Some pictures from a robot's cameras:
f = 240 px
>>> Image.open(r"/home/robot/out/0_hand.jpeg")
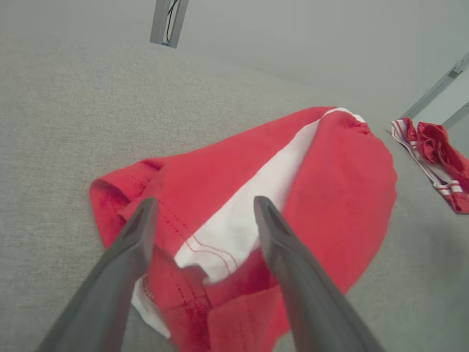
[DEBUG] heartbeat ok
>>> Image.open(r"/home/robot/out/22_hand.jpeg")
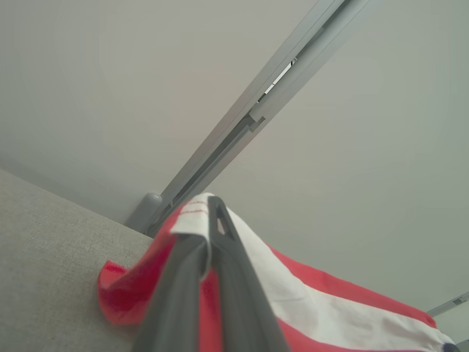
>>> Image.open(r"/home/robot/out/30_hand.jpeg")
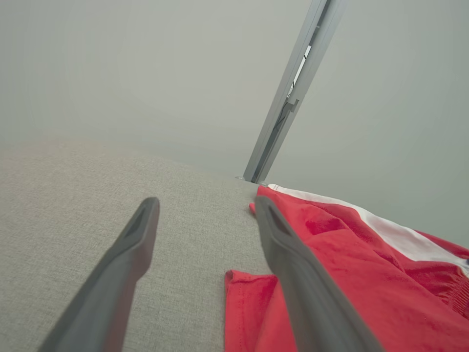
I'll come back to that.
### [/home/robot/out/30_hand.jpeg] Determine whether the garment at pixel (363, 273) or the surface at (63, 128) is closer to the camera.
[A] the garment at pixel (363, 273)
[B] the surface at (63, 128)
[A]

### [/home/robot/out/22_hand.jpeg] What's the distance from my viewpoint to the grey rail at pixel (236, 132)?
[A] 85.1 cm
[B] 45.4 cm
[B]

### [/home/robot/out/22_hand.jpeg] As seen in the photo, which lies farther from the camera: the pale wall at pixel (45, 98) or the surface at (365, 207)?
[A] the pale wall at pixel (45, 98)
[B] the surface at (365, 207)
[B]

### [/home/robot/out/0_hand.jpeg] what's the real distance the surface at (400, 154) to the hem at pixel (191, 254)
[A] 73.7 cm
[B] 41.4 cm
[B]

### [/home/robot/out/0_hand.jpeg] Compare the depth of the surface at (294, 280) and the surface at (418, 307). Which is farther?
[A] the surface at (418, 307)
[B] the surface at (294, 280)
[A]

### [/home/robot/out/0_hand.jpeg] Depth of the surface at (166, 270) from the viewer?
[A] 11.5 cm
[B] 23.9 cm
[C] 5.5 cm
[A]

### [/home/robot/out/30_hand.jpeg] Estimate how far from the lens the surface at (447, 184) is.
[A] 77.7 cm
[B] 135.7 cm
[A]

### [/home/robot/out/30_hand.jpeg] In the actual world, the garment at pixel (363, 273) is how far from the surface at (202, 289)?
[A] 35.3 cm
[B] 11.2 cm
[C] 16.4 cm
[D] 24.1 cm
[C]

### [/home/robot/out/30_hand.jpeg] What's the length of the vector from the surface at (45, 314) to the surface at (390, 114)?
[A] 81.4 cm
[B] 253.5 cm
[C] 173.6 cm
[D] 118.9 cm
[A]

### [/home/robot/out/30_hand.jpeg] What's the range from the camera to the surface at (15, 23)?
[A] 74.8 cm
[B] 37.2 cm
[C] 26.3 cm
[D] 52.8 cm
[D]

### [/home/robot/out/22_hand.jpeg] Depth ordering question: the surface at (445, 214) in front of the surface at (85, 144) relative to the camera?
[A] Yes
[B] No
[B]

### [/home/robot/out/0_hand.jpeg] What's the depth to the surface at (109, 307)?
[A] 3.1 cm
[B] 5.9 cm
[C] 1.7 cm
[B]

